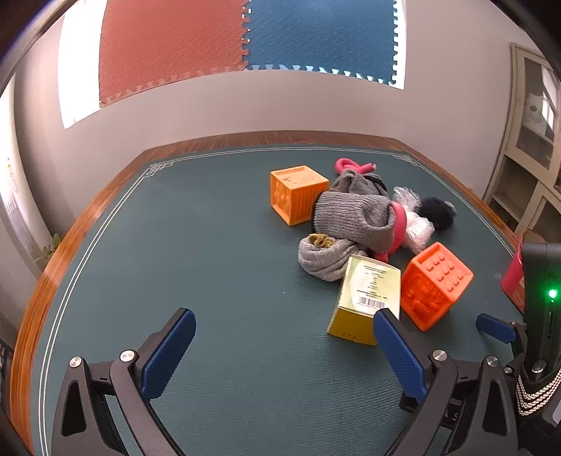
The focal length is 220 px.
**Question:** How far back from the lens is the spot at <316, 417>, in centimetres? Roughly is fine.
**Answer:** roughly 13 cm

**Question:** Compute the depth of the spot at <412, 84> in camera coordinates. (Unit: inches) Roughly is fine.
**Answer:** roughly 22 in

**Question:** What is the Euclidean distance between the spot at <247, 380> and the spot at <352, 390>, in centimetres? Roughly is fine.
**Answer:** roughly 9 cm

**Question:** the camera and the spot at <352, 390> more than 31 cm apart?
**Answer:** no

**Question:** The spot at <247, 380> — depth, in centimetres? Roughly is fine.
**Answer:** roughly 15 cm

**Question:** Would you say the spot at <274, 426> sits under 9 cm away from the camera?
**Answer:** no

